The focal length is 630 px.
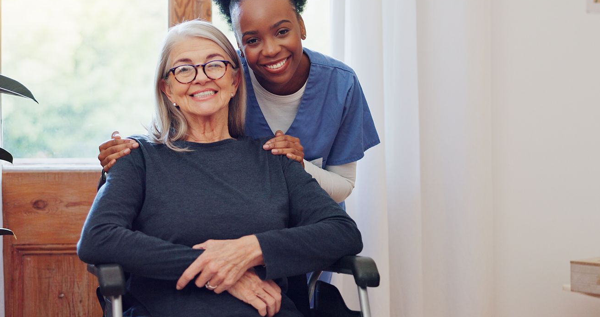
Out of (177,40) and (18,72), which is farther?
(18,72)

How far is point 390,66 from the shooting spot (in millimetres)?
2362

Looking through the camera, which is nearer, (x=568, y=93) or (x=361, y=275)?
(x=361, y=275)

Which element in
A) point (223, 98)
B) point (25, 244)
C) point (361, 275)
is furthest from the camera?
point (25, 244)

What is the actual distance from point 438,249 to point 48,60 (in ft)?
5.30

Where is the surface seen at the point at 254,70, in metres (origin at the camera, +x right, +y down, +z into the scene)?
(-0.13, -0.26, 1.84)

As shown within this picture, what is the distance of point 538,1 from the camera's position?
2547mm

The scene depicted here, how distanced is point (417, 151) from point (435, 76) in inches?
11.9

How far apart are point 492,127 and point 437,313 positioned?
74 cm

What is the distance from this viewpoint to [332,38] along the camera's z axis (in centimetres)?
232

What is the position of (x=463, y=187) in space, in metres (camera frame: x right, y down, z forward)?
(0.60, 0.10, 2.39)

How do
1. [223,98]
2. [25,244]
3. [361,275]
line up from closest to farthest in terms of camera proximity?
[361,275], [223,98], [25,244]

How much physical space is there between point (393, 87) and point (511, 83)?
1.68ft

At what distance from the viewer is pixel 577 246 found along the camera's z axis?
2597 mm

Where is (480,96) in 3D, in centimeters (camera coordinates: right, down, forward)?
(67, -23, 240)

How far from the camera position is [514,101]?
100 inches

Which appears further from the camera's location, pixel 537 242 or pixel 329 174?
pixel 537 242

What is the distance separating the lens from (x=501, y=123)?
2.54 metres

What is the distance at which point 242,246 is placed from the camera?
1.42 metres

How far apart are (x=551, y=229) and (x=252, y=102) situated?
1.39m

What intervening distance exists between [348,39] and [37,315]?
150 cm

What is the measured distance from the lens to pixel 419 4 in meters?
2.41

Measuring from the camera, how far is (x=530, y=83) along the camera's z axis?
8.37ft
